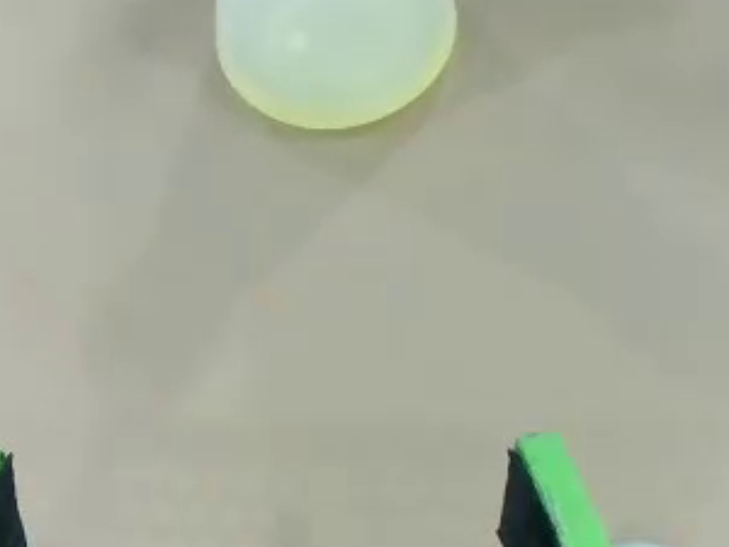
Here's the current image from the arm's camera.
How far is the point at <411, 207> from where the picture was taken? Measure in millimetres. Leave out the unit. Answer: 345
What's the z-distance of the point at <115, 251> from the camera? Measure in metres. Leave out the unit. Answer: 0.351
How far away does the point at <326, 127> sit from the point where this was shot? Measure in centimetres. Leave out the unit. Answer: 36.1
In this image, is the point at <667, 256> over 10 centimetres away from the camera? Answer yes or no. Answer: yes
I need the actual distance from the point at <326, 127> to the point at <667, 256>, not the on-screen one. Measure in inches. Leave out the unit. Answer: 5.8
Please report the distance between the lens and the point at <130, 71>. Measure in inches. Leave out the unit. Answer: 15.3
